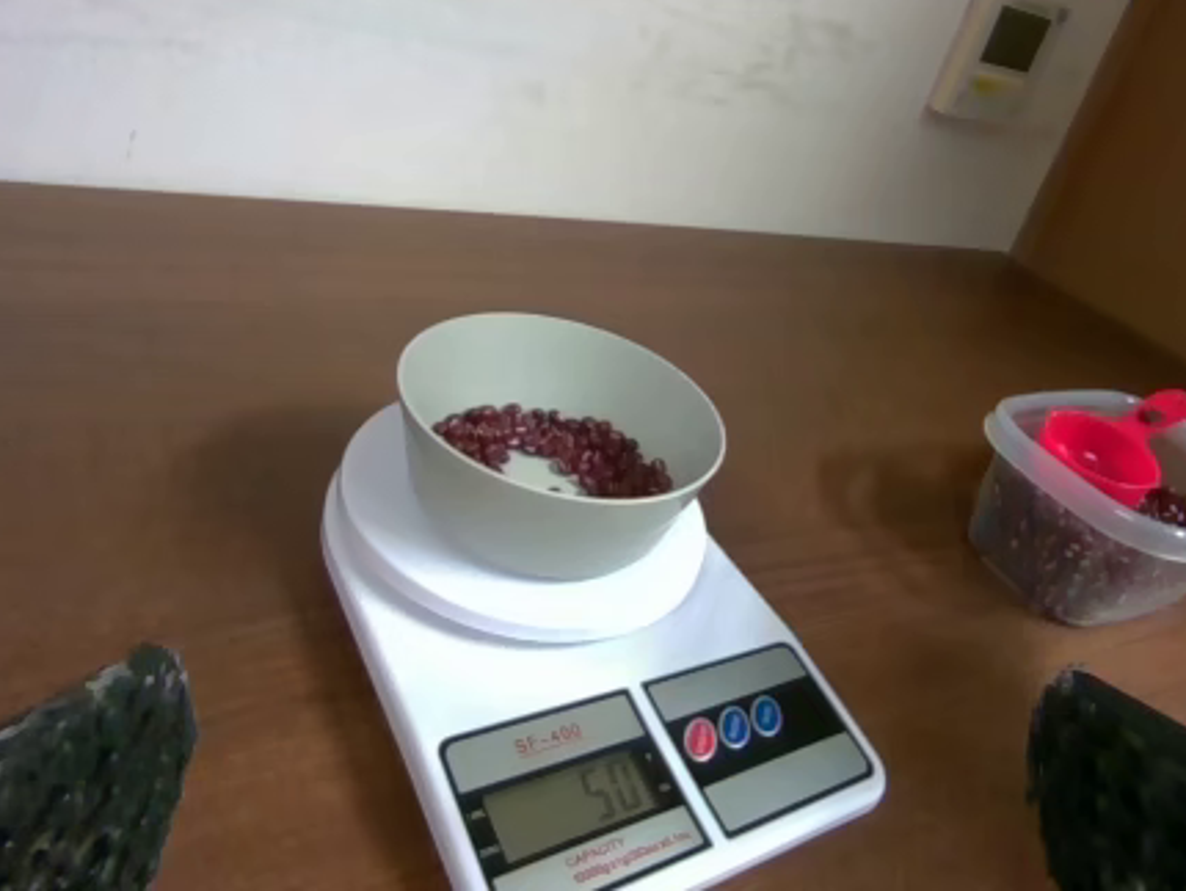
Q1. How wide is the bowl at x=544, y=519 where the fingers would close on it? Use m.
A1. around 0.114 m

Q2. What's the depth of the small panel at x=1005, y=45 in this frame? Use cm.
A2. around 86.6 cm

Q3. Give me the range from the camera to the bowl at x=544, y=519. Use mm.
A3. around 279 mm

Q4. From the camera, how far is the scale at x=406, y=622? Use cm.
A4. around 29.2 cm

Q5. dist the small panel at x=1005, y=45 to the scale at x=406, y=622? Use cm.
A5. around 83.4 cm

